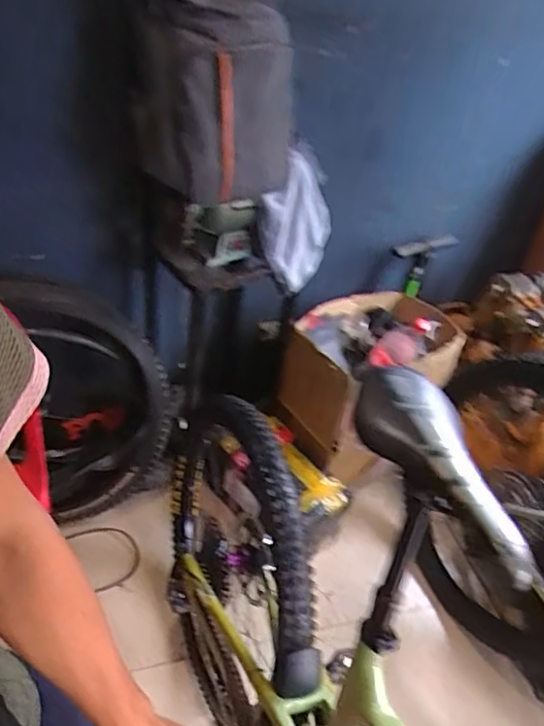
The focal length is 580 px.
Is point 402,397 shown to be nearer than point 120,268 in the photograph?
Yes

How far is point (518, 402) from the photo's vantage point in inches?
63.57

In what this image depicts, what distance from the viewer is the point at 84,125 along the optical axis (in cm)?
126.0

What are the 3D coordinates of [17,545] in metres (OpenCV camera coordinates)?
(-0.191, 0.137, 0.417)

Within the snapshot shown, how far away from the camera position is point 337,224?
1644 millimetres

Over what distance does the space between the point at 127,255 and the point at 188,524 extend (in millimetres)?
685

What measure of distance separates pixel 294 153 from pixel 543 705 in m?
1.388

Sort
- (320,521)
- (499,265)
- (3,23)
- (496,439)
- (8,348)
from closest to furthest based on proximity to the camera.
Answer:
1. (8,348)
2. (3,23)
3. (320,521)
4. (496,439)
5. (499,265)

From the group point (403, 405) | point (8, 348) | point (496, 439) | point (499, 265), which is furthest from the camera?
point (499, 265)

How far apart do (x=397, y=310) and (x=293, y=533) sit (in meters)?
0.979

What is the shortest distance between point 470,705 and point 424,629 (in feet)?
0.685

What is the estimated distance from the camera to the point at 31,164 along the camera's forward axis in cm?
143.2

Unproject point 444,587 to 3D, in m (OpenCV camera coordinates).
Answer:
(0.465, 0.608, 1.534)

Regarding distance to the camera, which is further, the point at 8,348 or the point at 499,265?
the point at 499,265

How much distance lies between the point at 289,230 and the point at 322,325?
15.14 inches

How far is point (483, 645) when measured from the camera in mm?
1438

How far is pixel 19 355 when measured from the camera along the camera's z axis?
0.339 meters

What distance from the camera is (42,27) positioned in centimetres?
118.8

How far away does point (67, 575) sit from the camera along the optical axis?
1.444 ft

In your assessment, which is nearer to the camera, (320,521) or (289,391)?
(320,521)

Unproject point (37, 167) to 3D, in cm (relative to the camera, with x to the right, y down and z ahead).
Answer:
(-55.6, -45.3, 142.9)

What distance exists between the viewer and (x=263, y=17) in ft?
3.617

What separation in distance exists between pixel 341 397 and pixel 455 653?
2.420 ft
